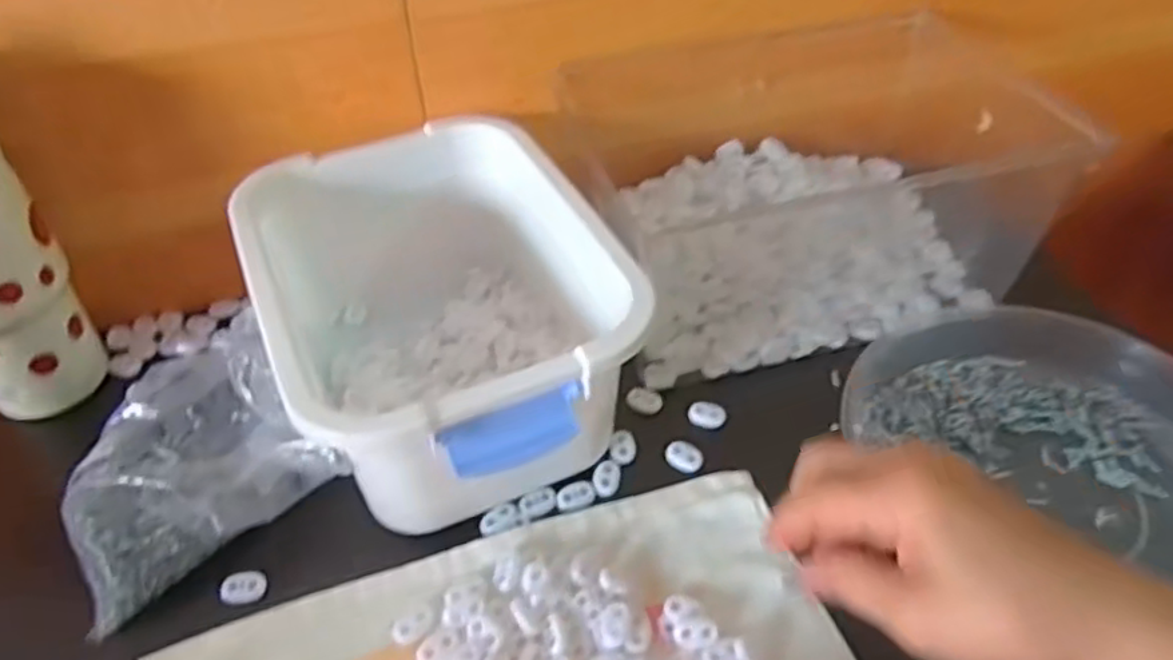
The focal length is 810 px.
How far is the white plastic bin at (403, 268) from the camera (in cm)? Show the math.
Edge pixels: (394, 136), (515, 499)
Actual size ≈ 23.3 cm
Apparent size = √((515 − 394)² + (499 − 136)²) = 383 px
Depth = focal length × actual size ÷ apparent size = 810 × 23.3 ÷ 383 = 49.3 cm
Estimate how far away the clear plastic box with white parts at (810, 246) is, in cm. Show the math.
Edge pixels: (614, 233), (1106, 135)
Actual size ≈ 36.0 cm
Apparent size = √((1106 − 614)² + (233 − 135)²) = 502 px
Depth = focal length × actual size ÷ apparent size = 810 × 36.0 ÷ 502 = 58.1 cm
